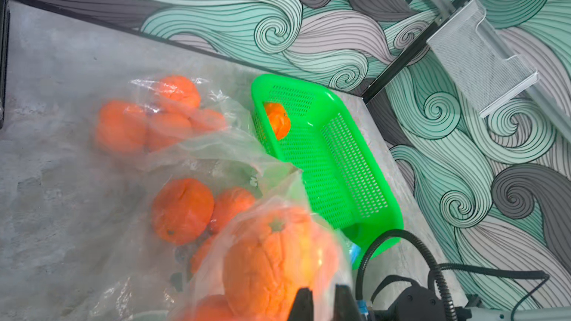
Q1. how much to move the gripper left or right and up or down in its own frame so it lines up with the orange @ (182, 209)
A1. left: 17.2 cm / down: 10.8 cm

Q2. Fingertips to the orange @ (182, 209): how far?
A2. about 27.3 cm

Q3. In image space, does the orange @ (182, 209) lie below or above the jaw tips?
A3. above

